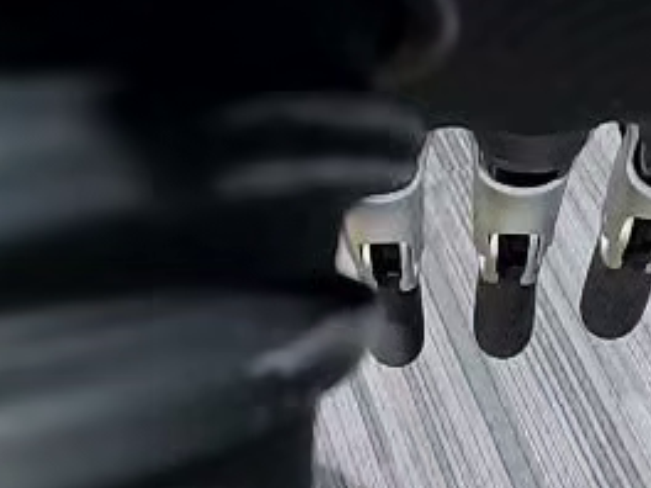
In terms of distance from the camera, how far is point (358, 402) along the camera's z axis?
2.334 ft

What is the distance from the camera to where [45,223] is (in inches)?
1.91

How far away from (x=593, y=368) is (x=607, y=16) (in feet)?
1.96

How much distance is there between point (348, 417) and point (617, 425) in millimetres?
258

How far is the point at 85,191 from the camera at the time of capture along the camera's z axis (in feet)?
0.16

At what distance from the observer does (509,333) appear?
0.18m

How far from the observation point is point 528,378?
638 millimetres

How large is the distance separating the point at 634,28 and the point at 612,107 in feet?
0.05

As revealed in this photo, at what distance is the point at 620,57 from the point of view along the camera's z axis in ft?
0.24

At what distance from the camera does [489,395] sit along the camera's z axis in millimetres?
647

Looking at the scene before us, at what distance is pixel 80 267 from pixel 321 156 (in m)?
0.02

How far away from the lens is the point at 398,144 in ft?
0.22

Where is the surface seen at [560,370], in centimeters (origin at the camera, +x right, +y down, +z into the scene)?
(20.5, 10.9, 62.6)

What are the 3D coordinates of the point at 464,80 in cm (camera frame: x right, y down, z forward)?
(1.4, -1.6, 7.5)

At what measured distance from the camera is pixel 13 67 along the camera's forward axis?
4.7 centimetres

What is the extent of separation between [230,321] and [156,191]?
0.01 metres

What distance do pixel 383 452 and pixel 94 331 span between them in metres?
0.65

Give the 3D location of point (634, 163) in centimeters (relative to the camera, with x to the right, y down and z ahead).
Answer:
(4.9, -1.3, 11.8)
